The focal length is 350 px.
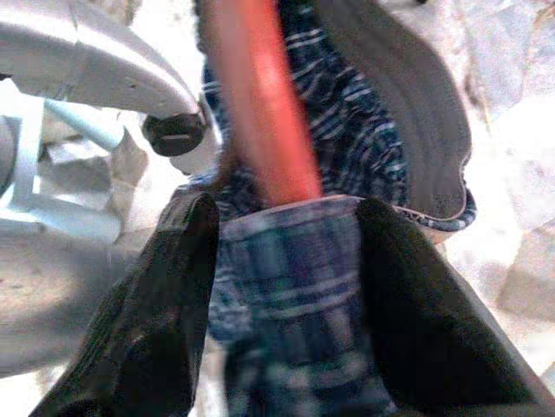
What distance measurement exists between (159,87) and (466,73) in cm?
74.4

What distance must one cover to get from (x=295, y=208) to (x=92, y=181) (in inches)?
39.71

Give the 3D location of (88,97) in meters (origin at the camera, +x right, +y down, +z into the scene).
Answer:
(-0.200, -0.112, 0.365)

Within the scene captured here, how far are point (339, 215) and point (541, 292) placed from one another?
2.693 feet

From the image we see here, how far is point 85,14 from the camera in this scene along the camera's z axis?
32.2 cm

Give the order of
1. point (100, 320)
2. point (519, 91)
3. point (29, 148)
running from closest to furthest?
point (100, 320) → point (29, 148) → point (519, 91)

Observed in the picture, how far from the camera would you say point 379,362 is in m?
0.069

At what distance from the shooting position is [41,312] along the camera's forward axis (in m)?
0.213

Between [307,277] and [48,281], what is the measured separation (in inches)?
8.57

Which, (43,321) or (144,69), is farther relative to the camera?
(144,69)

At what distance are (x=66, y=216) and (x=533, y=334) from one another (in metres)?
0.983

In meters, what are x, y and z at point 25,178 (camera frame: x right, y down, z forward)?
(-0.473, -0.050, 0.650)

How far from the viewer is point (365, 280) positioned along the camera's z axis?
0.072m

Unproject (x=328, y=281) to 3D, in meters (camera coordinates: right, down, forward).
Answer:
(0.010, 0.015, 0.070)

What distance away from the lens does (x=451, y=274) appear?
2.57 inches

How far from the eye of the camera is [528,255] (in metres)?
0.711

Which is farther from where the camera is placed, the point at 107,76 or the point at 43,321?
the point at 107,76

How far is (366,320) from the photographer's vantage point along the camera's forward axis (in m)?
0.071

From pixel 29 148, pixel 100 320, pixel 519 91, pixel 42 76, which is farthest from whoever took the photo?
pixel 519 91

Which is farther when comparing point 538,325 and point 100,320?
point 538,325

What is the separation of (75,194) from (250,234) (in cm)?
102.3

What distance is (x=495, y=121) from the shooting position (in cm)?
78.9

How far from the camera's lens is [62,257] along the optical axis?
242 millimetres
